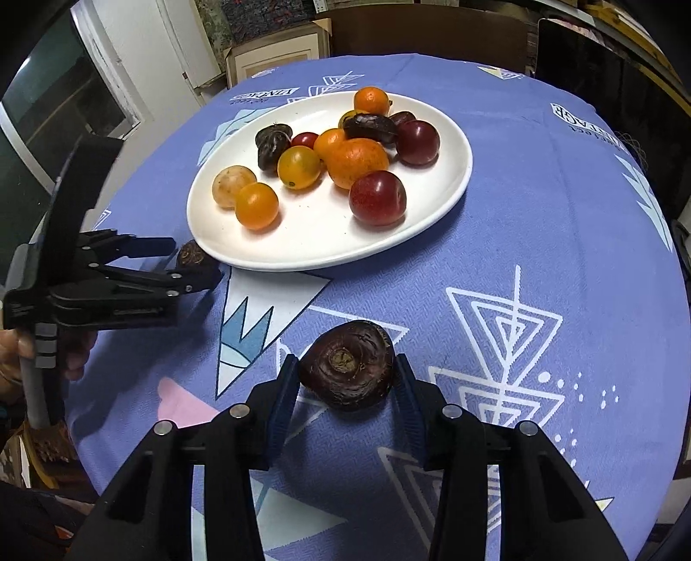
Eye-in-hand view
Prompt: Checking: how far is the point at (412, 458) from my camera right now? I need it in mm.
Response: 120 mm

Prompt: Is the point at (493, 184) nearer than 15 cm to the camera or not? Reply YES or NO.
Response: NO

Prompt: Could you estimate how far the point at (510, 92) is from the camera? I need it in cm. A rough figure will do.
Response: 28 cm

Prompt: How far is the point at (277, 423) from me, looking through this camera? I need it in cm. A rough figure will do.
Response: 8 cm

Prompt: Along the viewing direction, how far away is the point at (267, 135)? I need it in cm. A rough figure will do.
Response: 24 cm

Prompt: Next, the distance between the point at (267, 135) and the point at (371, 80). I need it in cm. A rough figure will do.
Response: 26 cm

